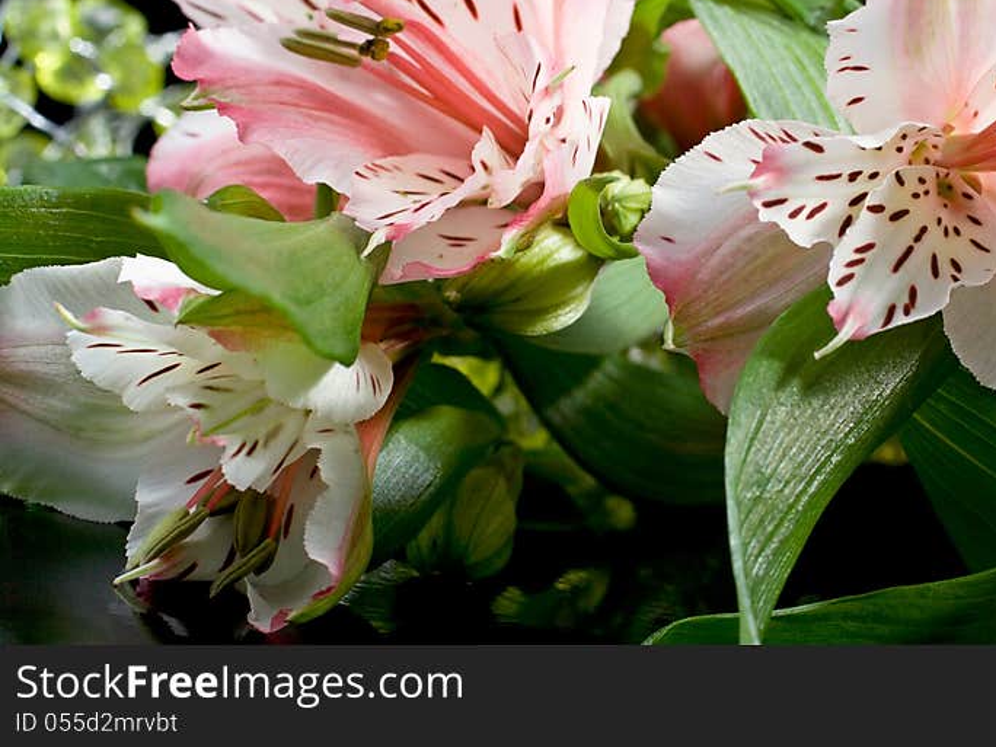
Give me the depth of the pink lily at pixel (x=955, y=185).
A. 69 centimeters
B. 41 centimeters
C. 14 centimeters
D. 24 centimeters
D
What is the Euclidean distance between the pink petal at pixel (x=310, y=105) and the pink lily at pixel (x=955, y=185)?
A. 14 centimeters
B. 3 centimeters
C. 7 centimeters
D. 2 centimeters
C
